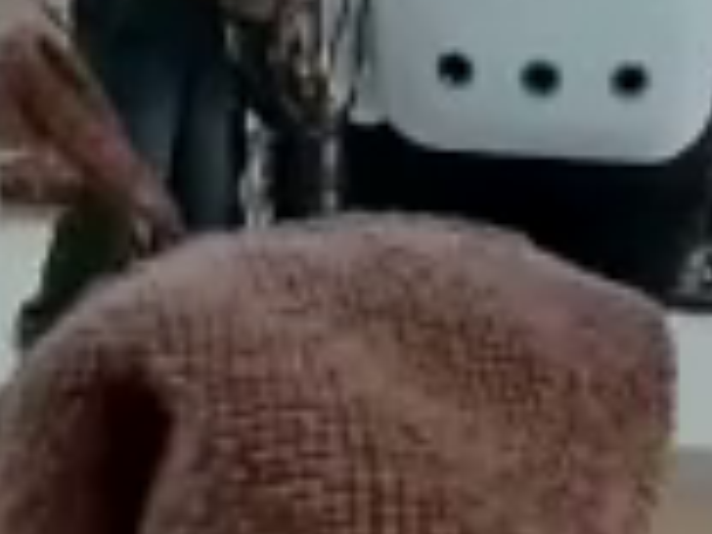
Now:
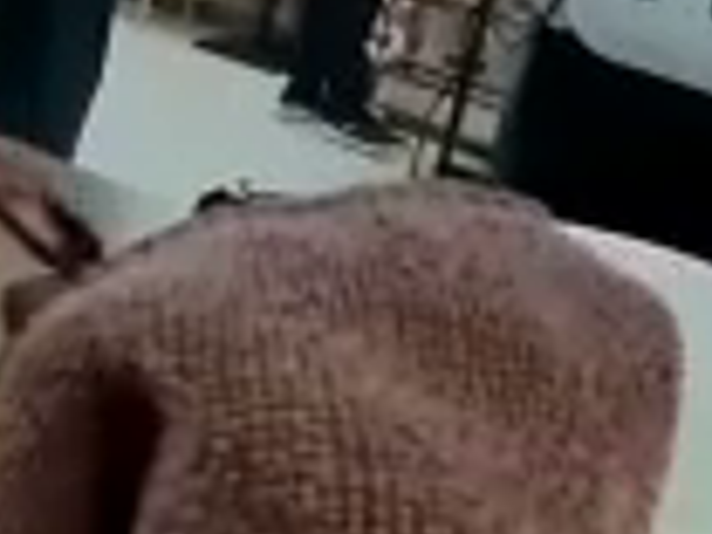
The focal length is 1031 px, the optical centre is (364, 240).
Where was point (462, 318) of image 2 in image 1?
on the gripper
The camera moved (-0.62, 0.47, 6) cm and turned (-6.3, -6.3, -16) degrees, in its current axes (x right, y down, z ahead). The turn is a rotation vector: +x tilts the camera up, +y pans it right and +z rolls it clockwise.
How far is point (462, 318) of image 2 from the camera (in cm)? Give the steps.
Match in image 1: it moves with the camera, so can't triangulate
Depth by eye ≈ 8.8 cm
